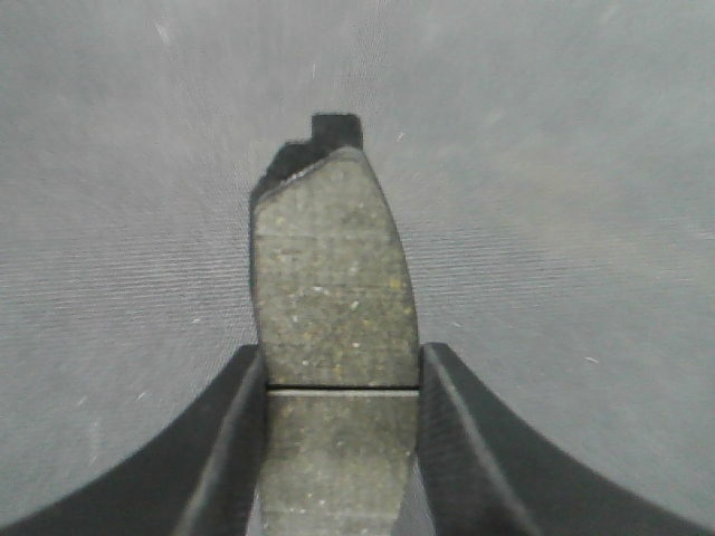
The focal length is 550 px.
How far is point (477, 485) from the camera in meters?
0.08

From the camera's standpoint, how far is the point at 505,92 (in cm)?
31.9

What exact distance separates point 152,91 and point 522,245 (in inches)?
8.40

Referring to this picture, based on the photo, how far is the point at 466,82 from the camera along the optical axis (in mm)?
319

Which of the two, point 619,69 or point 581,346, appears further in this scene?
point 619,69

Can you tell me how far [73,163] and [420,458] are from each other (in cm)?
24.1

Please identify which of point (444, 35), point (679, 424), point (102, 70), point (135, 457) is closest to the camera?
point (135, 457)

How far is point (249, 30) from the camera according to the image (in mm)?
318

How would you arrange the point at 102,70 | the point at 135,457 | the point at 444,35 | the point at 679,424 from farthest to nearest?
the point at 444,35
the point at 102,70
the point at 679,424
the point at 135,457

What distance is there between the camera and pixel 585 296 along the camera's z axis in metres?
0.28

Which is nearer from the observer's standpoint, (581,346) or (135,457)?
(135,457)

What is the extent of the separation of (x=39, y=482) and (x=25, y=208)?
0.417 ft

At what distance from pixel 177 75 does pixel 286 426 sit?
0.794 feet

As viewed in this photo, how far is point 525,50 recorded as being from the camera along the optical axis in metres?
0.33

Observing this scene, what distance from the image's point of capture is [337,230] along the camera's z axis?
111 mm

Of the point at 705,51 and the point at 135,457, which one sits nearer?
the point at 135,457

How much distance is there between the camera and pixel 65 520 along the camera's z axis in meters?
0.06

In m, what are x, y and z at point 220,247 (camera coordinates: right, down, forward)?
(-0.060, 0.002, 0.274)

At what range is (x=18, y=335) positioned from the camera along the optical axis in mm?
253

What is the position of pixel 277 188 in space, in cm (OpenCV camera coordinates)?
(-1.3, -1.1, 11.1)

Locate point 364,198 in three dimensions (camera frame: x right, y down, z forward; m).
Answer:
(0.005, -0.009, 0.112)
